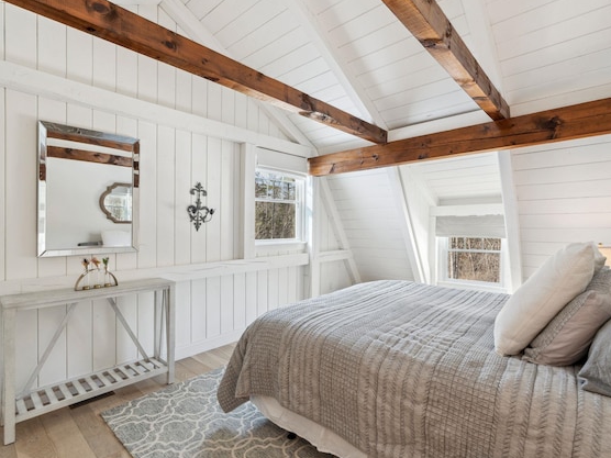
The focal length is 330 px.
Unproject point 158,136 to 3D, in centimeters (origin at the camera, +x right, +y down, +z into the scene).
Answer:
(-119, -75, 272)

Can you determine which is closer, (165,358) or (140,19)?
(140,19)

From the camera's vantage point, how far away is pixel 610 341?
1.04m

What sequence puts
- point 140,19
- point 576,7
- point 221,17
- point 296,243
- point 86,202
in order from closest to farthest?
1. point 140,19
2. point 576,7
3. point 86,202
4. point 221,17
5. point 296,243

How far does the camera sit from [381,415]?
51.7 inches

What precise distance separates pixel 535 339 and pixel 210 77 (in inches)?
82.0

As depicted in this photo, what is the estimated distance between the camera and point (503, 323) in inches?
53.4

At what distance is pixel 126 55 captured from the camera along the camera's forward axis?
2563mm

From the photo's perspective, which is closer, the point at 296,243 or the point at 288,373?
the point at 288,373

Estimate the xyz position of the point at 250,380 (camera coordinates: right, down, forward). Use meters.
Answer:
(-0.30, 0.82, 1.80)

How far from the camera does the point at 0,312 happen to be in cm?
204

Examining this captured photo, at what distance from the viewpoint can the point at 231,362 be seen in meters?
1.91

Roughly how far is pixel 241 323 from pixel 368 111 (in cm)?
242

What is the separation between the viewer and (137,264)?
2.63 metres

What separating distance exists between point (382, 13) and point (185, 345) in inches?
120

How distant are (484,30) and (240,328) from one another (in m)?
3.20

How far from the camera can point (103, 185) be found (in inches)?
95.3

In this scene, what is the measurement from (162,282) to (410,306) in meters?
1.74

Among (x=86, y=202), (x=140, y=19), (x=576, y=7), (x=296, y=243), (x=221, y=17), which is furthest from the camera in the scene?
(x=296, y=243)

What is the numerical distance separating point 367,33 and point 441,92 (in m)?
0.77

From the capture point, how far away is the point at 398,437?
127 cm

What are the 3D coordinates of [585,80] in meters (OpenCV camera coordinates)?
(1.91, -1.01, 2.26)

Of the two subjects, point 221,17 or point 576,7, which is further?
point 221,17
